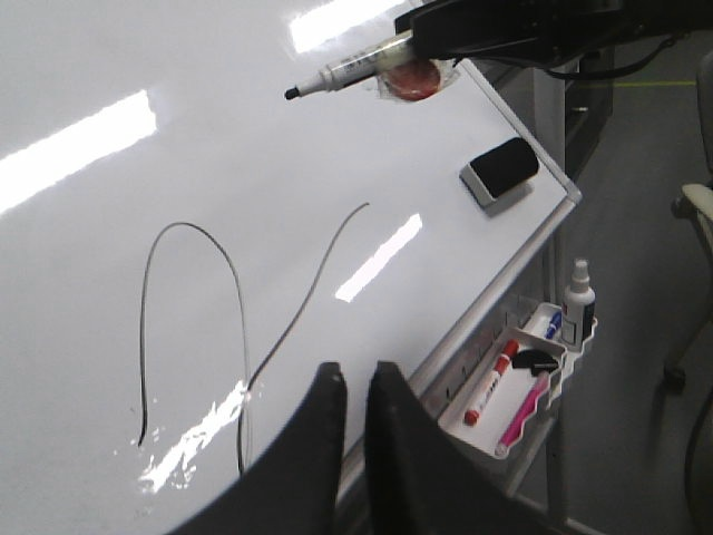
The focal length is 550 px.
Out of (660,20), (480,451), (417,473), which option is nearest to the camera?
(417,473)

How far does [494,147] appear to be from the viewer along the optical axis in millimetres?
700

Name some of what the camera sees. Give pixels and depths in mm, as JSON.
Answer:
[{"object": "eraser", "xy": [500, 169], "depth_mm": 655}, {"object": "marker", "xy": [348, 69], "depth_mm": 278}]

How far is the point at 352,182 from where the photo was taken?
0.547 metres

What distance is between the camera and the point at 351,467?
1.402 ft

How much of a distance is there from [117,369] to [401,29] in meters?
0.287

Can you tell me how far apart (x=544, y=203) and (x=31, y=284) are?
57.2cm

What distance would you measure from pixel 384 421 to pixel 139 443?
1.091 feet

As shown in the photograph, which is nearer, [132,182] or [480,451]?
[132,182]

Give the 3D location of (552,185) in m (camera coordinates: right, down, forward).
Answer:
(0.257, -0.079, 0.728)

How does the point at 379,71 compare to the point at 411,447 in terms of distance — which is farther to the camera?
the point at 379,71

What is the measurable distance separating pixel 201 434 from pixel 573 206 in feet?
1.798

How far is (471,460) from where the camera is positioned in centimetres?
62.2

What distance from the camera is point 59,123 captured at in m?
0.417

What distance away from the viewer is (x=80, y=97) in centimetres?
43.2

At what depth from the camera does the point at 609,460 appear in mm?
1356

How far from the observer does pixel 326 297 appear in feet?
1.577

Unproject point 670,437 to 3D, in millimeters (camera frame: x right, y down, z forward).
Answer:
(781, 479, 1384)
